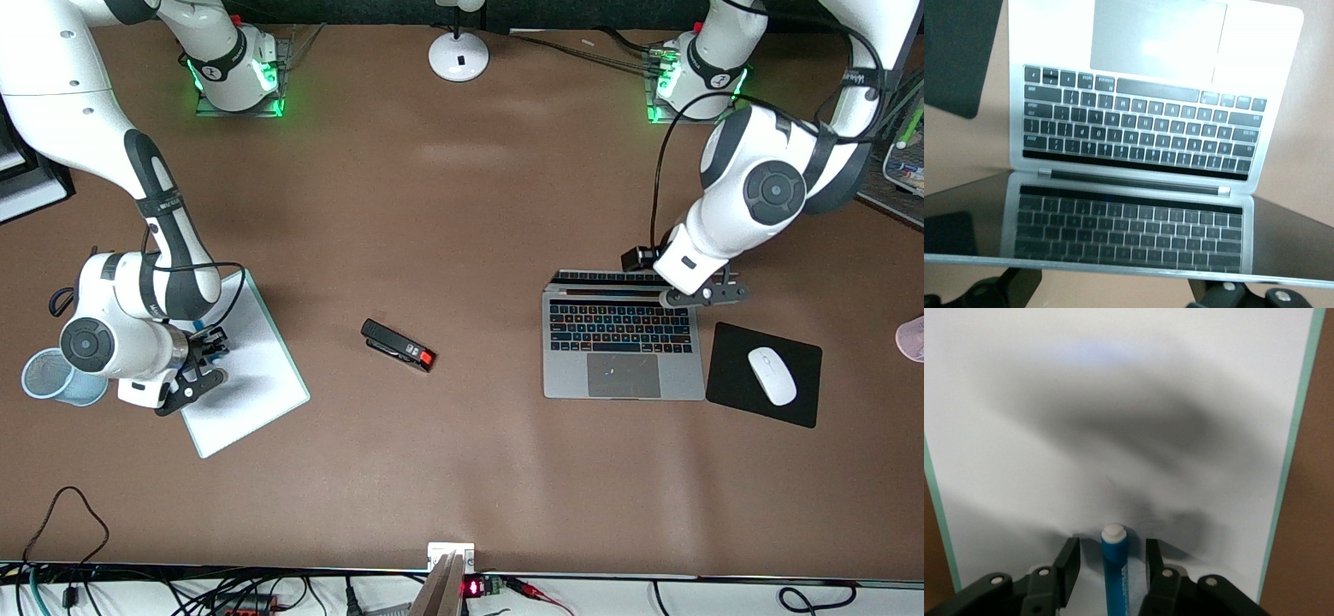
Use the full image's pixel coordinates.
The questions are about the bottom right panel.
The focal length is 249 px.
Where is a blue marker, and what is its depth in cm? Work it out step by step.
Pixel: (1115, 578)
Edges: (1104, 570), (1127, 570)
Apparent size = 1127 − 1104 = 23 px
Real size ≈ 1.4 cm
Distance from the camera = focal length × real size / apparent size = 249 × 1.4 / 23 = 15.2 cm
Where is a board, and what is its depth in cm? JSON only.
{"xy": [1117, 404], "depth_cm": 13.5}
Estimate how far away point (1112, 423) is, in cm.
13.8
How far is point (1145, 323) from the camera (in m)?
0.122
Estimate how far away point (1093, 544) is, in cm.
16.3
